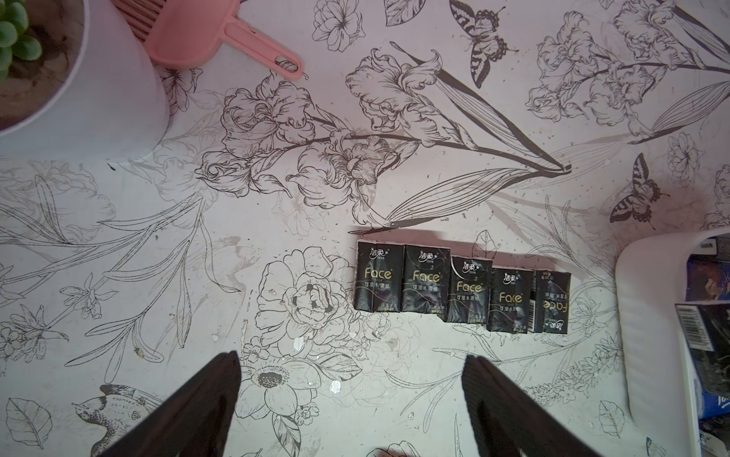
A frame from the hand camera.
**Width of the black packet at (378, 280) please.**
4.4 cm

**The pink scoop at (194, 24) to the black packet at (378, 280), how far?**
28.5 cm

